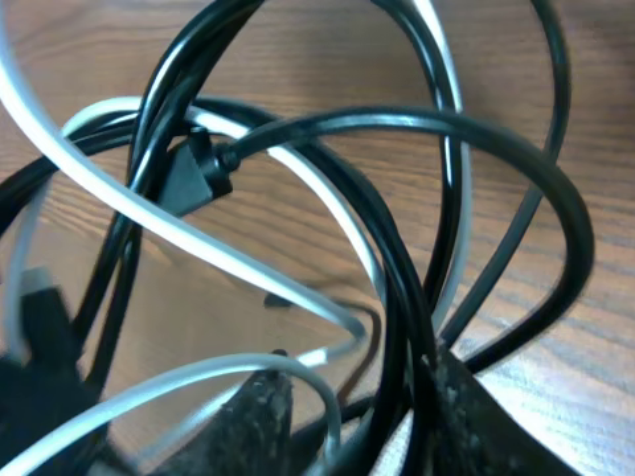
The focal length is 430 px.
(1) Compute the depth of the spot at pixel (294,79) in camera coordinates. Give it in centimeters.
Solution: The spot at pixel (294,79) sits 29.5 cm from the camera.
(2) Compute the depth of the spot at pixel (627,109) in camera coordinates. Give it in centimeters.
Solution: The spot at pixel (627,109) sits 17.8 cm from the camera.
(3) Compute the depth of the spot at pixel (181,422) in camera coordinates. Give it in centimeters.
Solution: The spot at pixel (181,422) sits 33.8 cm from the camera.
